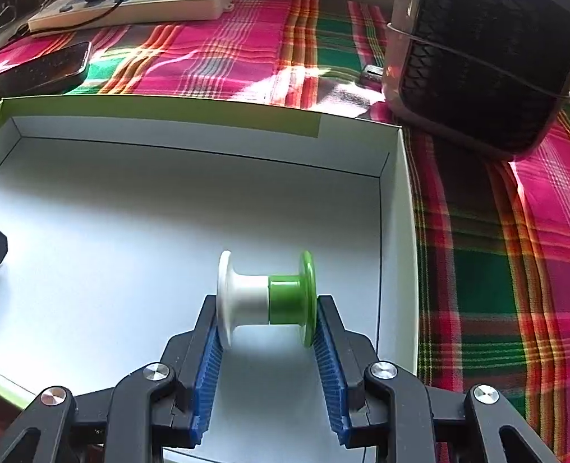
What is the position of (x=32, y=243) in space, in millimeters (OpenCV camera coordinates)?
(-126, 7, 140)

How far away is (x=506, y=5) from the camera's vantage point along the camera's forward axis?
11.9 centimetres

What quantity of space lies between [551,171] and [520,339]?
152 mm

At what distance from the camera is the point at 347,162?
0.168m

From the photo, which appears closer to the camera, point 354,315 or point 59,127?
point 354,315

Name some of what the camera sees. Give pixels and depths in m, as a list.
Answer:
- small grey fan heater [487,40]: 0.137 m
- white-and-green spool [266,292]: 0.110 m

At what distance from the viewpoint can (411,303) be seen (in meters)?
0.103

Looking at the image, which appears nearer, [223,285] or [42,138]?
[223,285]

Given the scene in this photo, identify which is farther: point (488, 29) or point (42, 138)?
point (42, 138)

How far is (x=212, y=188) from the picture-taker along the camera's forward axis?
0.165 m

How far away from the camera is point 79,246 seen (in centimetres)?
14.2

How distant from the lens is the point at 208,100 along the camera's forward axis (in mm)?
151

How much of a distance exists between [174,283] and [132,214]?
1.72 inches

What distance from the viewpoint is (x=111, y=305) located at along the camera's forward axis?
128 millimetres

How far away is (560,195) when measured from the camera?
19.1 cm

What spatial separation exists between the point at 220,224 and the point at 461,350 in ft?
0.399

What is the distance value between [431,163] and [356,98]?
0.069 m

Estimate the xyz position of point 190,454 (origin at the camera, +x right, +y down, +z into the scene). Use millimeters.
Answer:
(-32, 79, 100)
